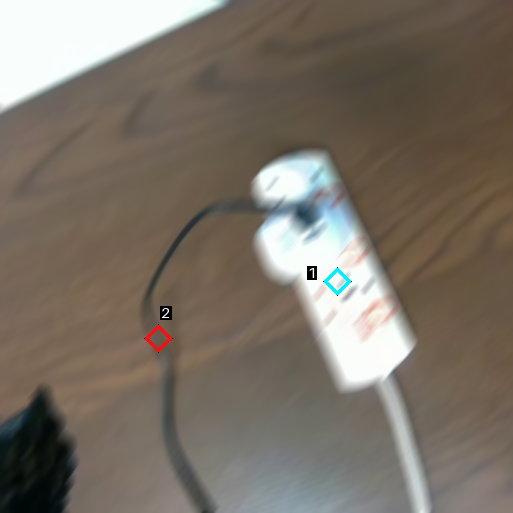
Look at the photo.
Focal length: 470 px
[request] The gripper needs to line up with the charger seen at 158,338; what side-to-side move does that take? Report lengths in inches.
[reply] left: 4.6
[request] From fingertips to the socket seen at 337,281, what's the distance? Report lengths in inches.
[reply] 11.9
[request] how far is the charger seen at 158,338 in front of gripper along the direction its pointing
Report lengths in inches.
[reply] 11.6
